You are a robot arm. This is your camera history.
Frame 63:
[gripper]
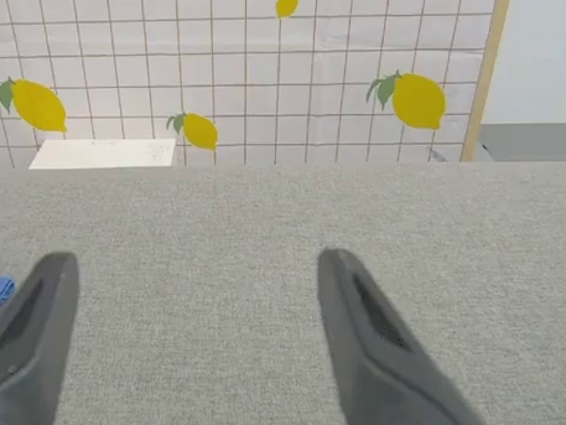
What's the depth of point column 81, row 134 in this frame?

0.96 meters

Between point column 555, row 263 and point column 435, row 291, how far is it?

0.08 meters

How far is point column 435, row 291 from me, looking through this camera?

0.33 meters

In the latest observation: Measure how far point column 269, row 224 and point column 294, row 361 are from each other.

0.12 meters

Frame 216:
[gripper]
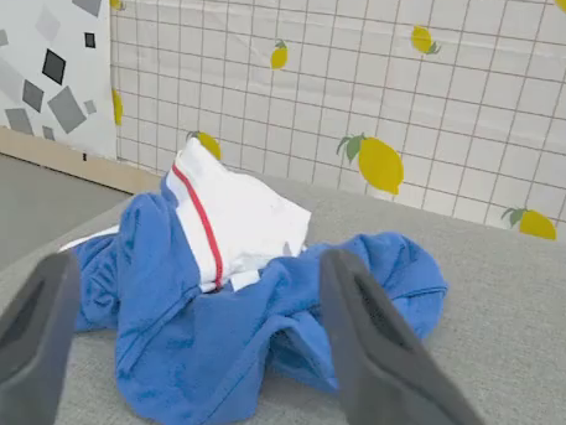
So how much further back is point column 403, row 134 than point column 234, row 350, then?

0.77 meters

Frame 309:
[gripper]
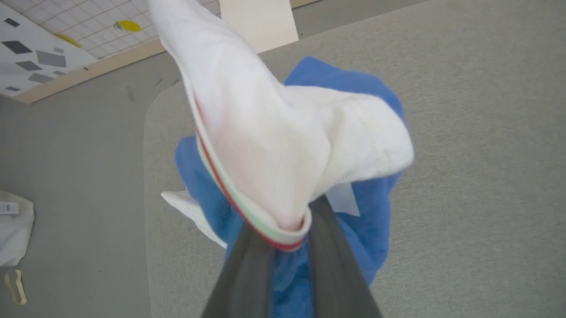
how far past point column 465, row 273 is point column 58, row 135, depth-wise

0.75 meters

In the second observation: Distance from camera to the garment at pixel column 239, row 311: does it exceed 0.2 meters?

yes

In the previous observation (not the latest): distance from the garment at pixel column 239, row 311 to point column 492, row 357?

0.16 meters

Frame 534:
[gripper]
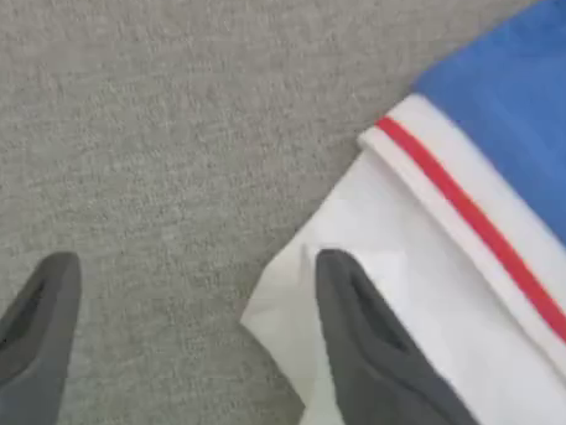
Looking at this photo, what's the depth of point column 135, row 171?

0.15 meters

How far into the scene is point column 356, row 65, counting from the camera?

0.17 meters

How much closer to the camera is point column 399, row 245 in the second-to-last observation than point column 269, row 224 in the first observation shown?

0.14 meters

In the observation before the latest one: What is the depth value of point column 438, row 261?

0.23 meters

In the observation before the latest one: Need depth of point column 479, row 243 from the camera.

0.22 meters

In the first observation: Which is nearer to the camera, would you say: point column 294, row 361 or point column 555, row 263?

point column 294, row 361

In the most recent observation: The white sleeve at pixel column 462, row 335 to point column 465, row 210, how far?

0.03 meters

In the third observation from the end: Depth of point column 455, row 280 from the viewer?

0.44 meters

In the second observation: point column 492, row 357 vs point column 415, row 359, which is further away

point column 492, row 357

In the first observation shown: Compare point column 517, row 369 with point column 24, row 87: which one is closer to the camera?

point column 517, row 369

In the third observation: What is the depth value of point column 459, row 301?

0.22 meters

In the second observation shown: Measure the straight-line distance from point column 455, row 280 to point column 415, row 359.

0.37 meters

